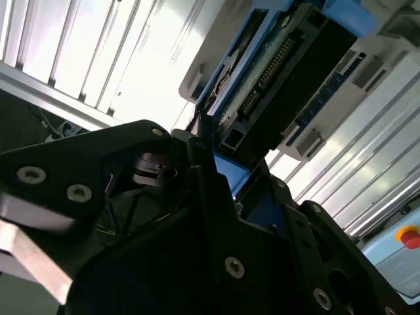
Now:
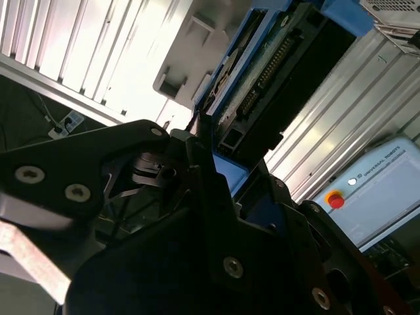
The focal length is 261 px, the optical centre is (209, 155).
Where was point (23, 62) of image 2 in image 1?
[0, 58]
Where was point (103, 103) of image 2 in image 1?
[110, 113]
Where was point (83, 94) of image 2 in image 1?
[83, 101]
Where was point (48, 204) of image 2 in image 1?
on the gripper
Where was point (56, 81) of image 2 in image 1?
[46, 83]
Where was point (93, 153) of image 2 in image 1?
on the gripper
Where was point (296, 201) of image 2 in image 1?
[352, 233]
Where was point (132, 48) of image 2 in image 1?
[152, 38]
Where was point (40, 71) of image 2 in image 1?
[24, 70]
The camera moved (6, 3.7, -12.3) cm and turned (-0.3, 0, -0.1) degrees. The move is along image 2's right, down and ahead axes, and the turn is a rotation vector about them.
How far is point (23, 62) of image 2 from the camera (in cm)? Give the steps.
Same point in image 1: (0, 58)
Lens distortion: small
Corrected for the turn = (0, 58) rotated by (0.3, 0, 0.1) degrees = (0, 56)
Disparity in x = 0 - 23 = -23 px
Pixels from centre = 0 - 209 = -209 px
Depth = (focal length × move right - pixels from centre × move ahead) / disparity = (261 × 6 - (-209) × (-12.3)) / (-23) = (1566 - 2570.7) / (-23) = -1004.7 / (-23) = 43.7 cm
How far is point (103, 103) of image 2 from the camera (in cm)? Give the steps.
Same point in image 1: (110, 113)
Lens distortion: small
Corrected for the turn = (110, 113) rotated by (0.3, 0, 0.1) degrees = (110, 111)
Disparity in y = 111 - 103 = 8 px, too small to triangulate
Estimated depth ≈ 47.9 cm
